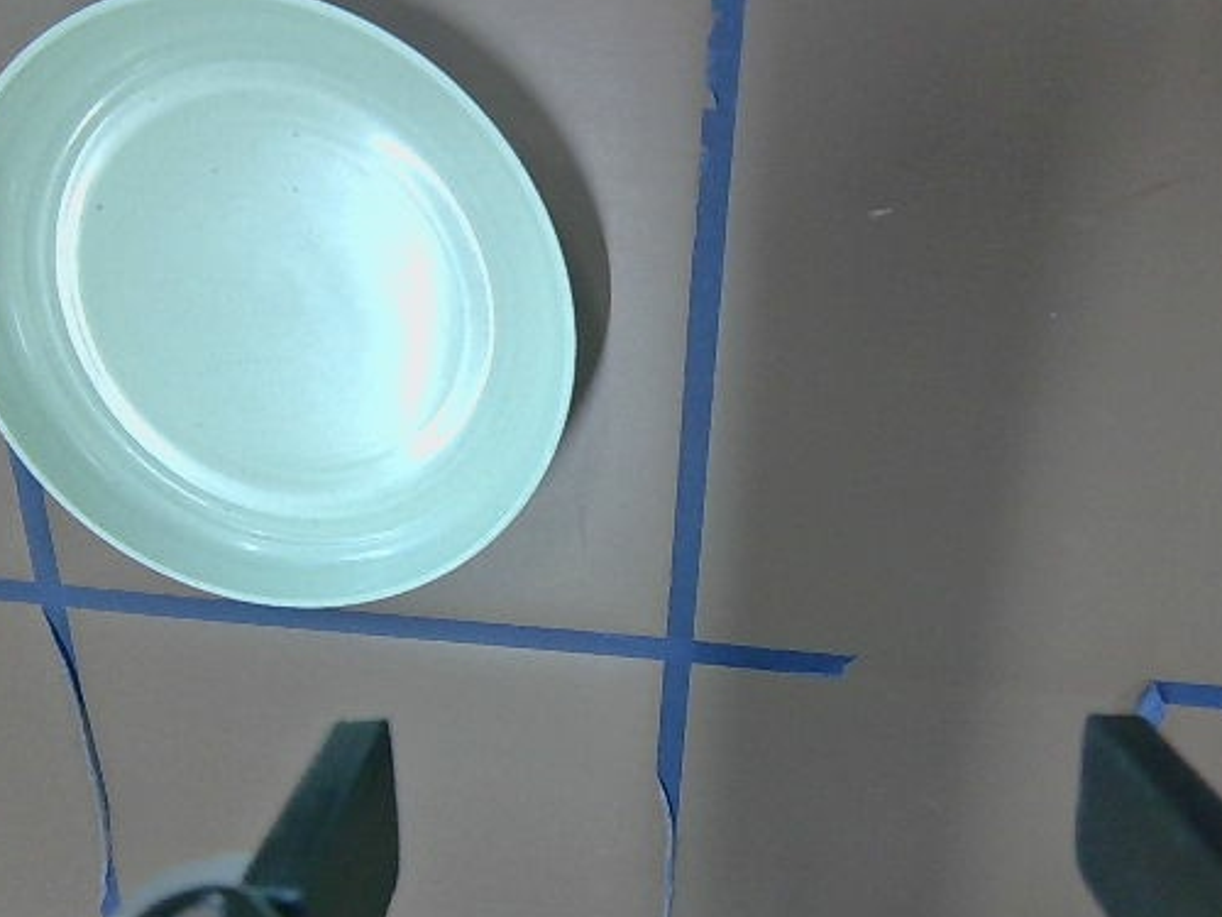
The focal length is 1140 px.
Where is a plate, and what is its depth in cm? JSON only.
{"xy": [262, 292], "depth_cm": 36.8}
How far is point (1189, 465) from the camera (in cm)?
37.0
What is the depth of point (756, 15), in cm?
32.6
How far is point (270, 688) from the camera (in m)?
0.442
